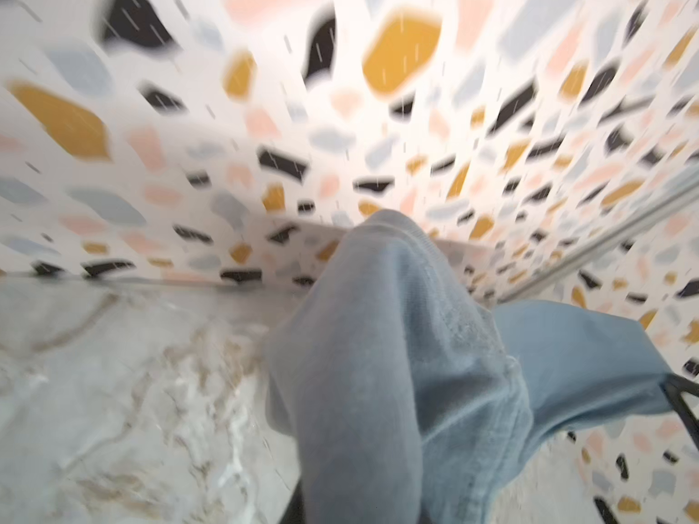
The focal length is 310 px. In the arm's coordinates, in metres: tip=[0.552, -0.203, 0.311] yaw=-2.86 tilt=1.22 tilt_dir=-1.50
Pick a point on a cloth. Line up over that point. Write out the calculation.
Cloth: at (392, 450)
Spot straight below the gripper: (197, 511)
Offset right in the image ≈ -0.002 m
Offset up in the image ≈ -0.007 m (measured in the arm's xy plane; from this camera angle, the point appears above the landing spot)
Image right, in the arm's axes = (cos(yaw), sin(yaw)) = (cos(-2.86), sin(-2.86)) = (-0.961, -0.278)
Image up, in the arm's axes = (-sin(yaw), cos(yaw)) = (0.278, -0.961)
Move = offset right * image right + offset up * image up = -0.002 * (-0.961, -0.278) + (-0.007) * (0.278, -0.961) = (0.000, 0.007) m
Target = tip + move = (0.552, -0.203) + (0.000, 0.007) = (0.552, -0.196) m
Distance to move = sqrt(0.000^2 + 0.007^2) = 0.007 m
Lined up to begin with (within 0.02 m)? 0.007 < 0.02, so yes
